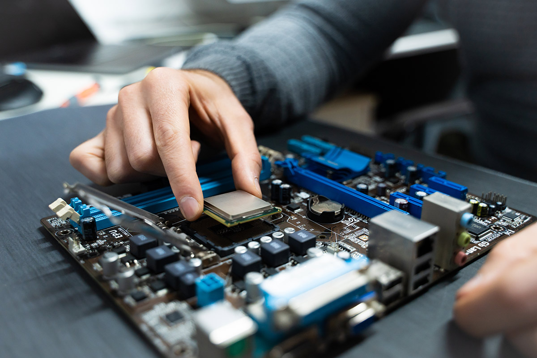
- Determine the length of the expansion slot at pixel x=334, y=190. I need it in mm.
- About 91 mm, I think.
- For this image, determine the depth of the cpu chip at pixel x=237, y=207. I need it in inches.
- The depth is 13.9 in.
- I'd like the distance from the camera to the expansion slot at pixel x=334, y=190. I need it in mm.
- 392 mm or so.
